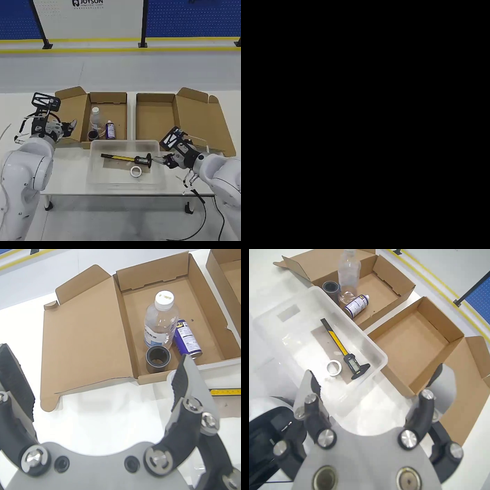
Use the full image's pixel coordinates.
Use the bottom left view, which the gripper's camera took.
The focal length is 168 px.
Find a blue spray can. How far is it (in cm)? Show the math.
Position in the image: (187, 337)
Edges: (175, 345), (193, 335)
Apparent span = sqrt((193 - 175)^2 + (345 - 335)^2) = 21 px
Actual span: about 4.4 cm
Distance from the camera = focal length * actual span / apparent span = 168 * 4.4 / 21 = 35.2 cm
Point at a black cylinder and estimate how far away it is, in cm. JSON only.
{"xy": [159, 359], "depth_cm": 36.9}
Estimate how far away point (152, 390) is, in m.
0.393
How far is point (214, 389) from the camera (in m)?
0.353
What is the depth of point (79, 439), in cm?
39.5
